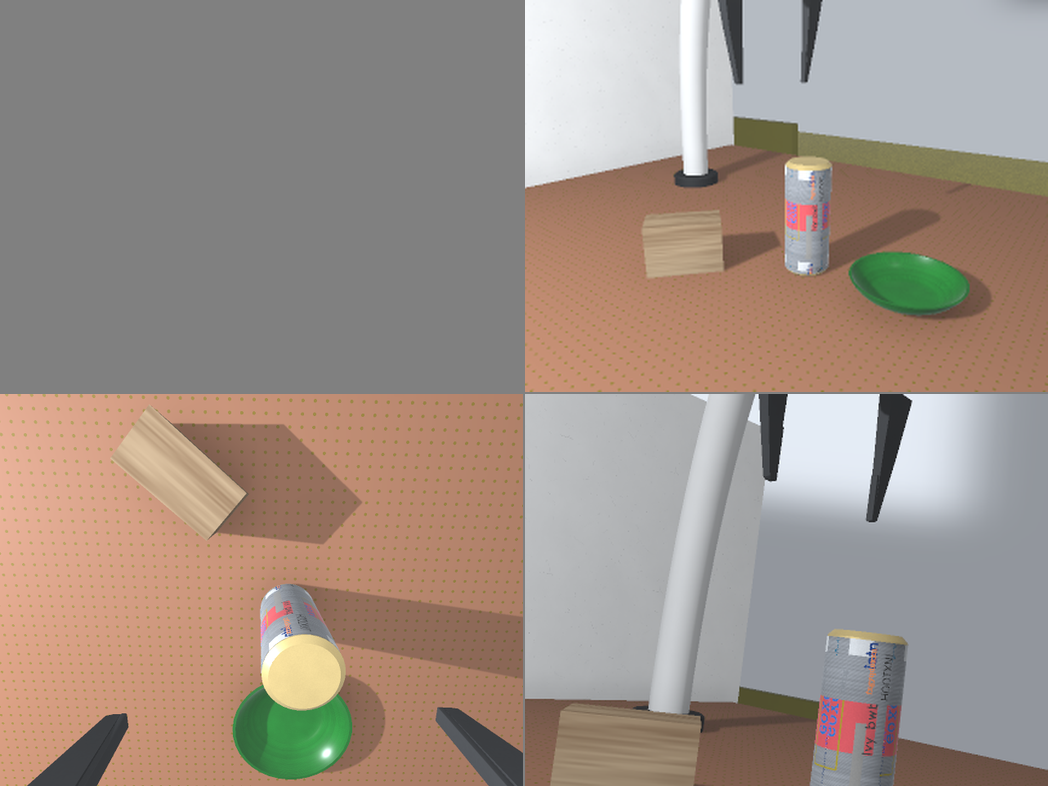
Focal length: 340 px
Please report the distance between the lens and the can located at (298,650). 8.0 inches
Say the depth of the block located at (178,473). 9.6 inches
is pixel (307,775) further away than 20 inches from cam No
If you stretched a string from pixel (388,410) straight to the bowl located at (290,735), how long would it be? 13.2 inches
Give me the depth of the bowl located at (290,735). 14.6 inches
